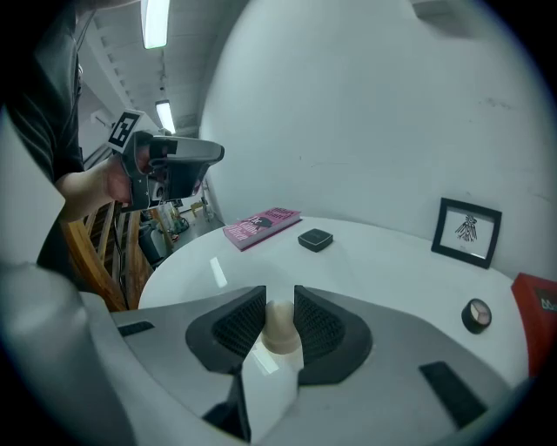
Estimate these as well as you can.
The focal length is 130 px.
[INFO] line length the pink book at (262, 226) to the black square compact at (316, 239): 0.175 m.
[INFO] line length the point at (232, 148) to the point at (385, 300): 1.280 m.
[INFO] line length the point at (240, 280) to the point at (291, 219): 0.263 m.
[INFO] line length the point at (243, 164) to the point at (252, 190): 0.223 m.
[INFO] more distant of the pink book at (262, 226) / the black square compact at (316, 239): The pink book.
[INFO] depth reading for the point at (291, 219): 0.441 m.
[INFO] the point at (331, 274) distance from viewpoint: 0.219 m.
